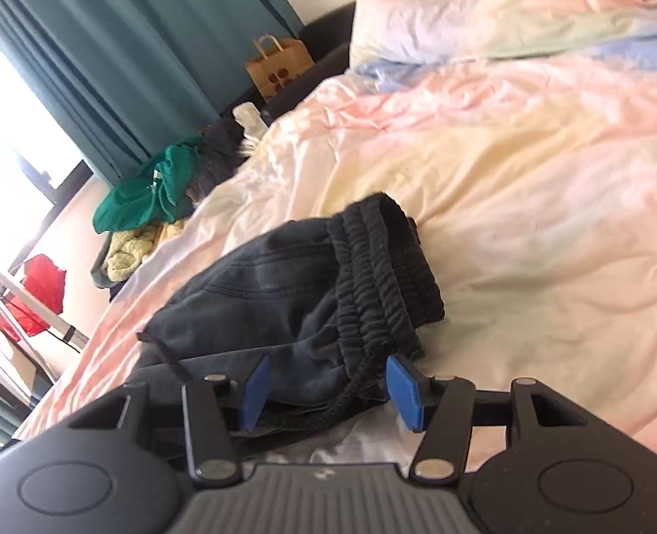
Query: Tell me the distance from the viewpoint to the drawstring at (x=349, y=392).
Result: That's 21.5 cm.
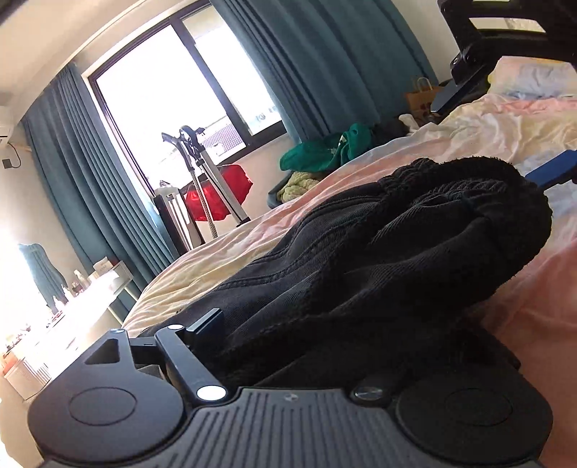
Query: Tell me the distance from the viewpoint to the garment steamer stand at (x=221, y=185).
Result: That's 120.7 cm.
